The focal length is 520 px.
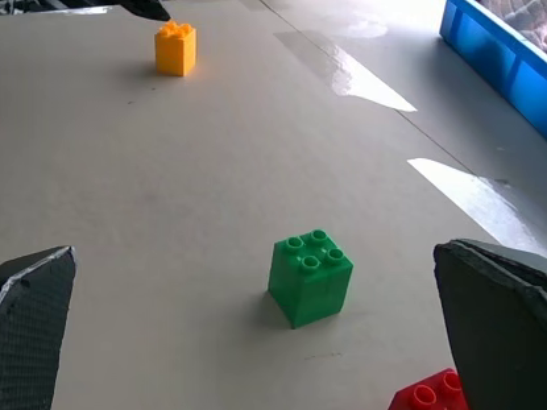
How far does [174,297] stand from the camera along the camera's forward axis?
279 mm

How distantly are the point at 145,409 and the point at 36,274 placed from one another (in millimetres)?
170

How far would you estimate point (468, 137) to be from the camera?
43.6 centimetres

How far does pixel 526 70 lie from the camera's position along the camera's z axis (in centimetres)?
45.7

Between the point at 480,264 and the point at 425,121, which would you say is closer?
the point at 480,264

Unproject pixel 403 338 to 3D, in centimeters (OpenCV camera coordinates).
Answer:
(6.5, 6.7, 27.3)

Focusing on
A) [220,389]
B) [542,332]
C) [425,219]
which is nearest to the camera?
[542,332]

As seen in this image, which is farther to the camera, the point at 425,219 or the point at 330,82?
the point at 330,82

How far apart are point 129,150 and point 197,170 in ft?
0.183

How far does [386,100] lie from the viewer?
0.473m

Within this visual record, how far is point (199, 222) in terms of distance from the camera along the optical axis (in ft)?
1.068

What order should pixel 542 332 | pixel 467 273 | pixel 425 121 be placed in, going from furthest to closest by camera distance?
pixel 425 121 → pixel 467 273 → pixel 542 332

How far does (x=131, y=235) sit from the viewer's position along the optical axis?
0.310 m

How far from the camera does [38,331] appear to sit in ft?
0.260

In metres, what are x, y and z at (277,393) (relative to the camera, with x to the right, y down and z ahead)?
(0.002, 0.087, 0.242)

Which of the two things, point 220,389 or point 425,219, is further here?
point 425,219

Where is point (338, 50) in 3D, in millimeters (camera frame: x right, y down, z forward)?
(66, -159, 548)

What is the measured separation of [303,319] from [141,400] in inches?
3.52

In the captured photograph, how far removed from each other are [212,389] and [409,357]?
9.7 cm

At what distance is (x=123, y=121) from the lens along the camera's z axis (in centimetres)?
40.6

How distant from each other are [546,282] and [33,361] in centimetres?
7.6

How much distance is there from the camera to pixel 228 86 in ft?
1.536
